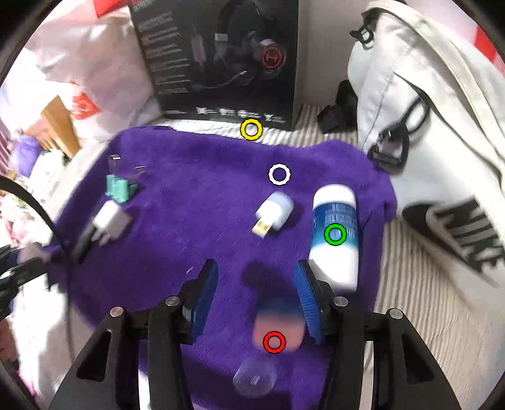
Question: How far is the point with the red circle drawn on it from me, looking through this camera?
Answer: The depth is 10.5 centimetres.

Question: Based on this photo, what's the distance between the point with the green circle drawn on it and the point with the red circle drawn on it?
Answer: Estimated: 8.1 centimetres.

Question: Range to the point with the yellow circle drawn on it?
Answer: Its depth is about 23.7 centimetres.

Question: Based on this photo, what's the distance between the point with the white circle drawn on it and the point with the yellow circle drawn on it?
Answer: Looks like 10.4 centimetres.

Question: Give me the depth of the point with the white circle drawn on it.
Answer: Depth: 17.1 centimetres.

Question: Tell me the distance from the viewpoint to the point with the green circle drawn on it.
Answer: It's 11.9 centimetres away.

